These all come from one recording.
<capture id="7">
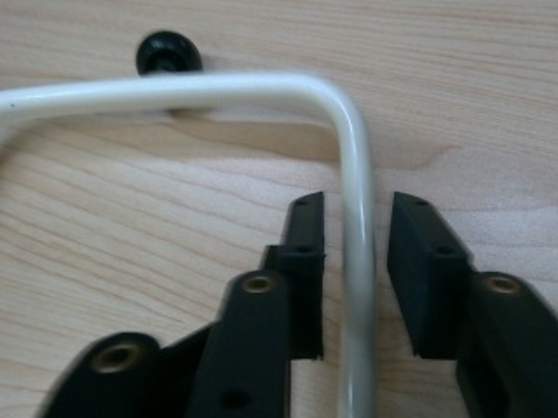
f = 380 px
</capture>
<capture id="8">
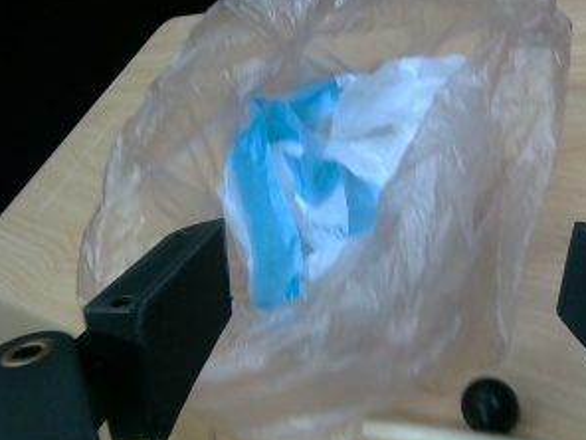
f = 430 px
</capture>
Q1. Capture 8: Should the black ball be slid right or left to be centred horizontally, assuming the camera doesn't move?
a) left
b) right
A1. a

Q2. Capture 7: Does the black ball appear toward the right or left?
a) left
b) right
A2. a

